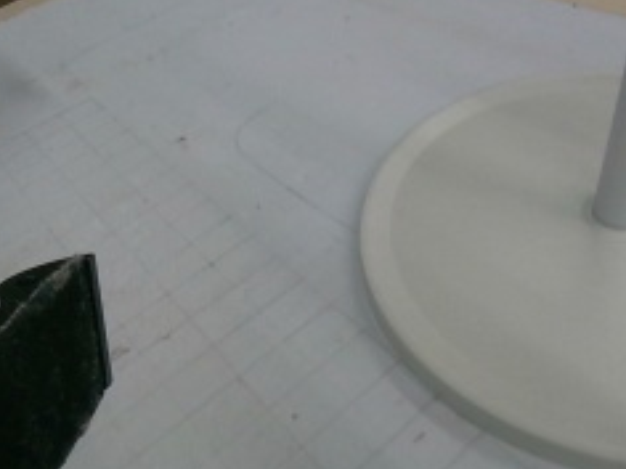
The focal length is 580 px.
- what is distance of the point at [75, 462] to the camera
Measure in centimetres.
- 20.8 centimetres
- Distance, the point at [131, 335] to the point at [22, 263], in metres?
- 0.086 metres
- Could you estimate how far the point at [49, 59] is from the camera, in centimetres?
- 45.2 centimetres
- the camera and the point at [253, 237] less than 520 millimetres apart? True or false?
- true
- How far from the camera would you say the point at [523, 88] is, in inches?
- 11.7 inches
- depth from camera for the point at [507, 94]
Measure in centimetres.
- 29.5 centimetres
